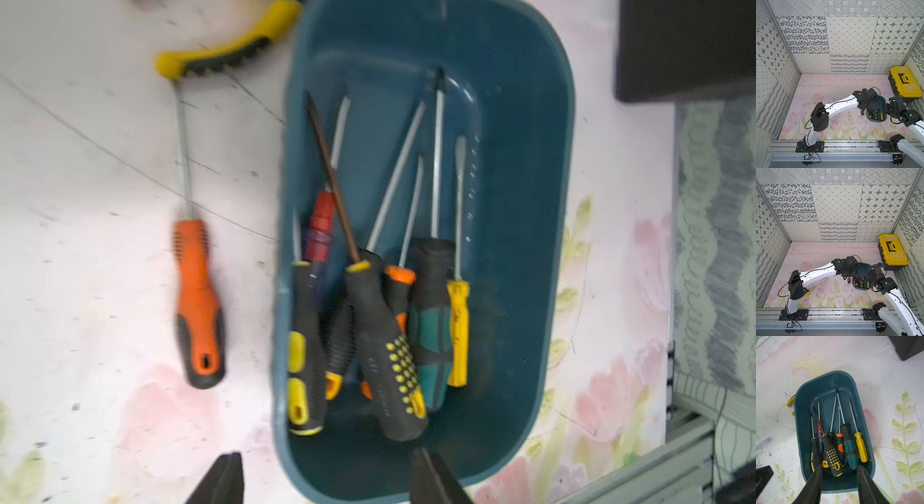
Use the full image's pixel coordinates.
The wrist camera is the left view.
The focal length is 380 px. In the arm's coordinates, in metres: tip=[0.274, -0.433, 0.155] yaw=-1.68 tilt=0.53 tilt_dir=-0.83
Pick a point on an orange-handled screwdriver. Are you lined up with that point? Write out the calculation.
Orange-handled screwdriver: at (198, 305)
Spot straight below the gripper: (242, 334)
Offset right in the image ≈ -0.024 m
Offset up in the image ≈ 0.019 m
Image right, in the arm's axes = (cos(yaw), sin(yaw)) = (cos(-1.68), sin(-1.68)) = (-0.109, -0.994)
Image up, in the arm's axes = (-sin(yaw), cos(yaw)) = (0.994, -0.109)
Move = offset right * image right + offset up * image up = -0.024 * (-0.109, -0.994) + 0.019 * (0.994, -0.109) = (0.022, 0.022) m
Target = tip + move = (0.274, -0.433) + (0.022, 0.022) = (0.296, -0.411) m
Length of the move = sqrt(0.022^2 + 0.022^2) = 0.031 m
Lined up (within 0.02 m)? 0.031 >= 0.02, so no
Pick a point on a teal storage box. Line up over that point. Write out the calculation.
Teal storage box: at (513, 122)
Spot straight below the gripper: (242, 334)
Offset right in the image ≈ 0.173 m
Offset up in the image ≈ 0.123 m
Image right, in the arm's axes = (cos(yaw), sin(yaw)) = (cos(-1.68), sin(-1.68)) = (-0.109, -0.994)
Image up, in the arm's axes = (-sin(yaw), cos(yaw)) = (0.994, -0.109)
Move = offset right * image right + offset up * image up = 0.173 * (-0.109, -0.994) + 0.123 * (0.994, -0.109) = (0.103, -0.185) m
Target = tip + move = (0.274, -0.433) + (0.103, -0.185) = (0.377, -0.618) m
Length of the move = sqrt(0.103^2 + (-0.185)^2) = 0.212 m
Lined up before the move (within 0.02 m)? 0.212 >= 0.02, so no
